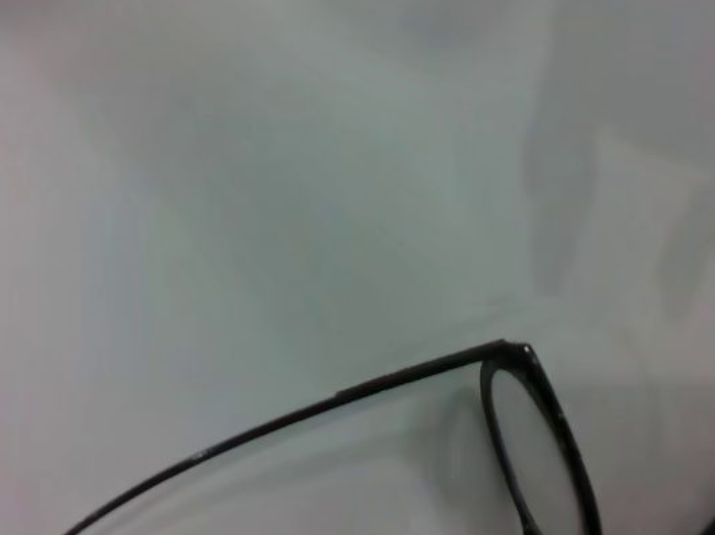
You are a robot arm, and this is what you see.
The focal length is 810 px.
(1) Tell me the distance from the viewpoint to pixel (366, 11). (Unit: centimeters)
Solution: 26.1 cm.
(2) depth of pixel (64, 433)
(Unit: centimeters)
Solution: 24.3 cm.
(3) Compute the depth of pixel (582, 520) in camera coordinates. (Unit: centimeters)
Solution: 25.5 cm.
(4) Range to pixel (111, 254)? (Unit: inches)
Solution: 9.6 in.
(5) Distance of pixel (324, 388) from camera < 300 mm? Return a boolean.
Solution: True
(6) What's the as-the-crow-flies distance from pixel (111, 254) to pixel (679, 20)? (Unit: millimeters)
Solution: 197 mm.
